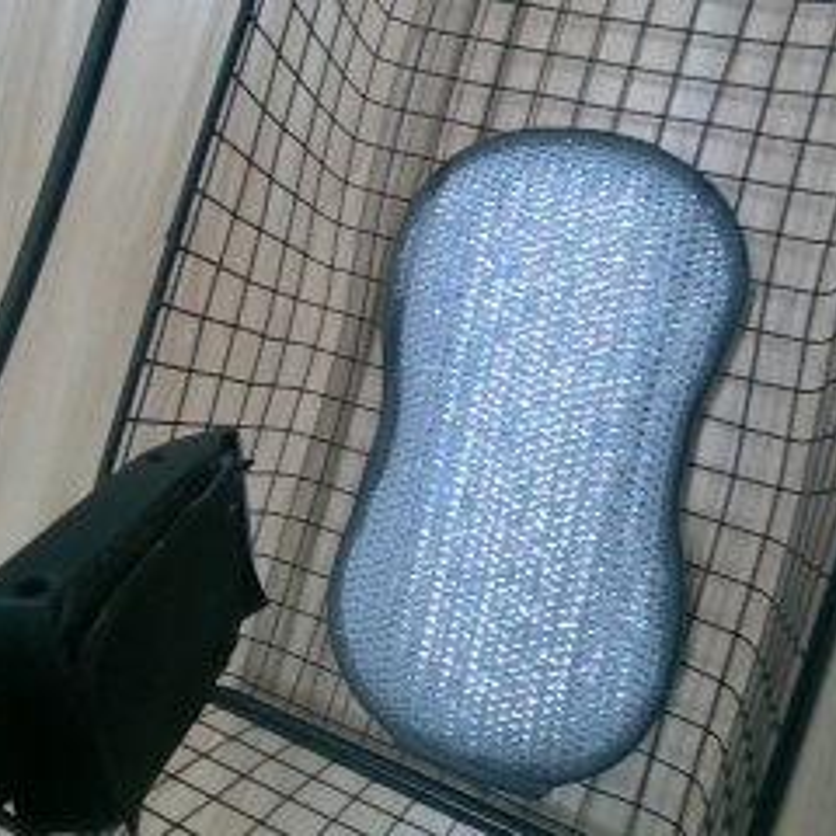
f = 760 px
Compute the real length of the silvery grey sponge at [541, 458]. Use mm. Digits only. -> 171
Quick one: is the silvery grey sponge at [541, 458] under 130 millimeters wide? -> Yes.
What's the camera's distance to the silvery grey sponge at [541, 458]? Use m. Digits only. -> 0.194
